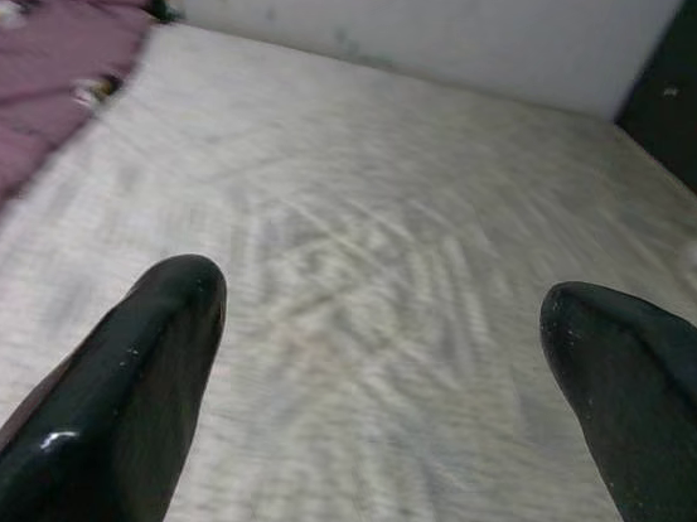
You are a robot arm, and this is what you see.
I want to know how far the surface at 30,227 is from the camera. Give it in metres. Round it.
I'd estimate 0.60 metres.
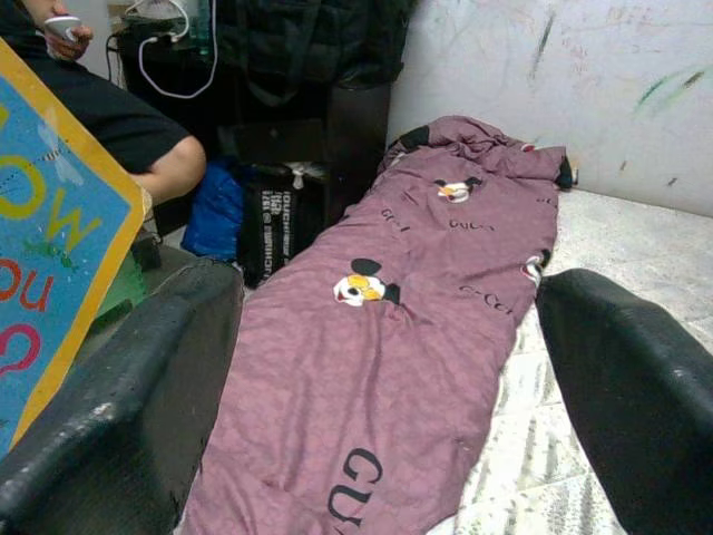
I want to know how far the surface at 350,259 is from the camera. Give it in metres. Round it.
I'd estimate 0.85 metres.
